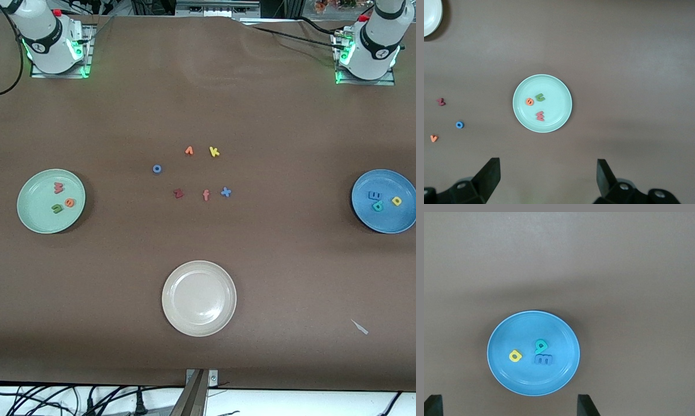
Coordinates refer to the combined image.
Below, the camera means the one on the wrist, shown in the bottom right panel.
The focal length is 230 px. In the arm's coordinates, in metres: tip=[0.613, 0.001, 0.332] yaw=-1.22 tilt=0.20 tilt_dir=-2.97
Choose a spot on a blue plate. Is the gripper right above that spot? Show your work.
Blue plate: at (526, 329)
Where the gripper would land: (526, 296)
Gap right in the image: about 0.001 m
Gap up in the image: about -0.070 m
Image right, in the arm's axes = (cos(yaw), sin(yaw)) = (cos(-1.22), sin(-1.22)) = (0.344, -0.939)
Image up, in the arm's axes = (-sin(yaw), cos(yaw)) = (0.939, 0.344)
Move = gap right * image right + gap up * image up = 0.001 * (0.344, -0.939) + (-0.070) * (0.939, 0.344) = (-0.065, -0.025) m
Target = tip + move = (0.613, 0.001) + (-0.065, -0.025) = (0.548, -0.024) m
Length of the move = sqrt((-0.065)^2 + (-0.025)^2) = 0.070 m
Lined up (within 0.02 m)? 0.070 >= 0.02, so no
